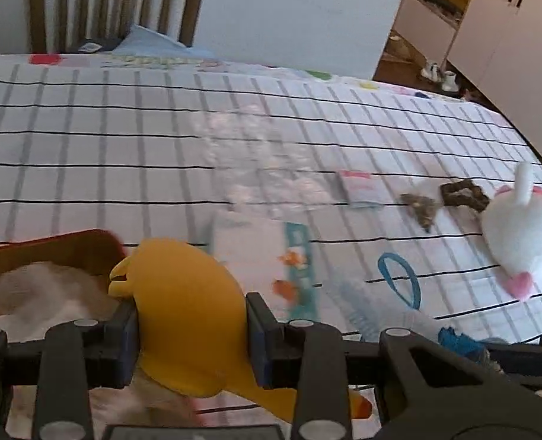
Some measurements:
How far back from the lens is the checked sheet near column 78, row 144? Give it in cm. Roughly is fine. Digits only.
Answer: 40
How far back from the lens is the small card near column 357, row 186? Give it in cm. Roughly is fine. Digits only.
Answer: 47
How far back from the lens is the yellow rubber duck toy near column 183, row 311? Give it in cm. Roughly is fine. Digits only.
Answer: 13
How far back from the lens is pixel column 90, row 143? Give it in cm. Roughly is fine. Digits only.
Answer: 41
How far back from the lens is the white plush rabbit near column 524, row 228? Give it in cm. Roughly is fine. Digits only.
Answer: 41
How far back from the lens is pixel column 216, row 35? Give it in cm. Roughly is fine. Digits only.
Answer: 124
